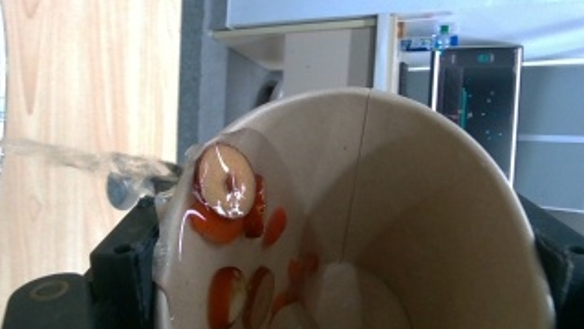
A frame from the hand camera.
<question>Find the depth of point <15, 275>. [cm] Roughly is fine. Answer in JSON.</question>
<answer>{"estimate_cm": 30}</answer>
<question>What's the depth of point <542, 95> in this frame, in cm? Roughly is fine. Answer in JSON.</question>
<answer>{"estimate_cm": 188}</answer>
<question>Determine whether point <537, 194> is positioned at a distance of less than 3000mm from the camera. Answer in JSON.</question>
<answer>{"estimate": true}</answer>
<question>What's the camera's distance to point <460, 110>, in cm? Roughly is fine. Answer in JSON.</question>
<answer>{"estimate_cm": 172}</answer>
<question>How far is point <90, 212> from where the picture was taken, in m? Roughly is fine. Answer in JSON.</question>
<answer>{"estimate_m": 0.36}</answer>
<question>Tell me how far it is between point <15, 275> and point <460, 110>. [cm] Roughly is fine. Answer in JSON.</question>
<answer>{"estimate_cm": 174}</answer>
